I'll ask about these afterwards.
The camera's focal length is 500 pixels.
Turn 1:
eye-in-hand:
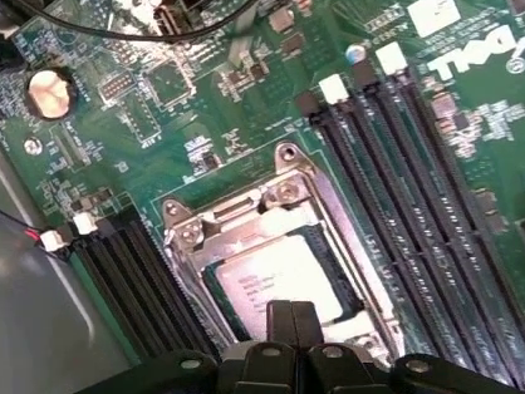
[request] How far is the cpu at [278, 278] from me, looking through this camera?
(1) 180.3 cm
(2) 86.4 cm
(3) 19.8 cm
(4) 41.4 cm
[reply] (3) 19.8 cm
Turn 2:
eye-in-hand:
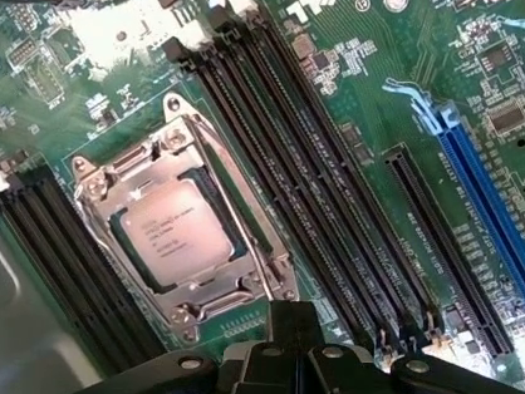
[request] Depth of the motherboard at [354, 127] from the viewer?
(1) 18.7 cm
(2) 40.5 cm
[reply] (1) 18.7 cm
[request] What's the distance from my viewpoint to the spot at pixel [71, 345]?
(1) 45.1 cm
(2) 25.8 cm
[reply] (2) 25.8 cm
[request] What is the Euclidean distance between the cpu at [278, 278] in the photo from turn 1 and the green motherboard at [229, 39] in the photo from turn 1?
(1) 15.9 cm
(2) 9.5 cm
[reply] (2) 9.5 cm
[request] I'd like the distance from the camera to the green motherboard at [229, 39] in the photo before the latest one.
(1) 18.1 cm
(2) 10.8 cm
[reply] (1) 18.1 cm
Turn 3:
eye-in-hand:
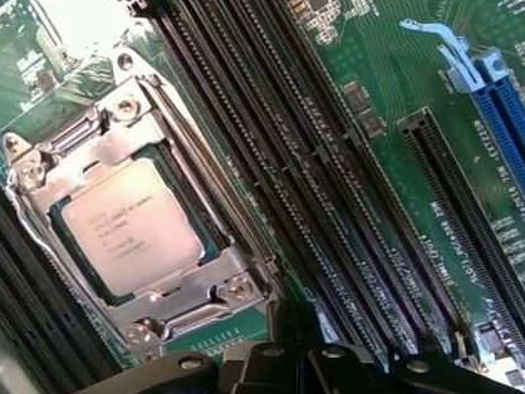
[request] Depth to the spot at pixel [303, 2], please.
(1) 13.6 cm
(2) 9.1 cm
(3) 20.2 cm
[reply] (1) 13.6 cm
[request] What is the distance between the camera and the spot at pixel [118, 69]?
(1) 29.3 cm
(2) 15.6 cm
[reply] (2) 15.6 cm
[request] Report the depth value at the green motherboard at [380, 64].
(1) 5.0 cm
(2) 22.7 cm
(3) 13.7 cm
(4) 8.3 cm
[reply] (3) 13.7 cm
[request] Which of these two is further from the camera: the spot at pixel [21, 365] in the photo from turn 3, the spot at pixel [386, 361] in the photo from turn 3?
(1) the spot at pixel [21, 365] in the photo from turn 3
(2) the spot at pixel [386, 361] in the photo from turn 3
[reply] (1) the spot at pixel [21, 365] in the photo from turn 3
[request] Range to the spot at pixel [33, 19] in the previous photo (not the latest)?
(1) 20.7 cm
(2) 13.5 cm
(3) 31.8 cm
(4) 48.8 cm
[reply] (1) 20.7 cm
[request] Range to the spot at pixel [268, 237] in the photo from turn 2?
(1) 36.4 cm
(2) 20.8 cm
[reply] (2) 20.8 cm
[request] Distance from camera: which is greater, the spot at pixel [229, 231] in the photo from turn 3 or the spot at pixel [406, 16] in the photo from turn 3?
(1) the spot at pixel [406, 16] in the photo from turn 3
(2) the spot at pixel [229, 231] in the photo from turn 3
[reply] (2) the spot at pixel [229, 231] in the photo from turn 3
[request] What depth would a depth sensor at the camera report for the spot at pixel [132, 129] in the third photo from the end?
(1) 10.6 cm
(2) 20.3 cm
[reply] (2) 20.3 cm
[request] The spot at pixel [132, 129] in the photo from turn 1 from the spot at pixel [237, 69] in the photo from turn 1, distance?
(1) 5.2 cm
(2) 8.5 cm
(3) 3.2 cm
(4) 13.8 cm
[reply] (1) 5.2 cm
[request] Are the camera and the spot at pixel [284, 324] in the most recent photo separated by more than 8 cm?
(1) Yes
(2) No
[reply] (1) Yes
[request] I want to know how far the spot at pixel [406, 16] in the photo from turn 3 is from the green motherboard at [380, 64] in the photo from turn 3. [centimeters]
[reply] 1.4 cm
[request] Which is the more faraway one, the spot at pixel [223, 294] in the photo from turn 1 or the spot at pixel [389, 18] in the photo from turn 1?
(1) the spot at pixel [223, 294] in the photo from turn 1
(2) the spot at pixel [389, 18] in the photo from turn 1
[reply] (1) the spot at pixel [223, 294] in the photo from turn 1
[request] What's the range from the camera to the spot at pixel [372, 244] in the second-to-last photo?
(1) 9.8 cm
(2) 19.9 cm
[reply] (2) 19.9 cm
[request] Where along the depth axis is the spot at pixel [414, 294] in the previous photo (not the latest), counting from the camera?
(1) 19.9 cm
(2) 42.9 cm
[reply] (1) 19.9 cm
